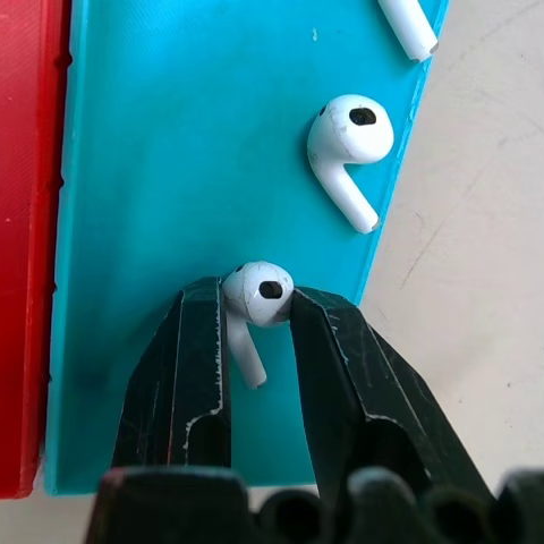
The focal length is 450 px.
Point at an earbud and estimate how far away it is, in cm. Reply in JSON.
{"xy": [350, 133], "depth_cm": 8.7}
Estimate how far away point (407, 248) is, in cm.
11.2
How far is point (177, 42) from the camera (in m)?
0.082
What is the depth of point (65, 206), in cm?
8.1
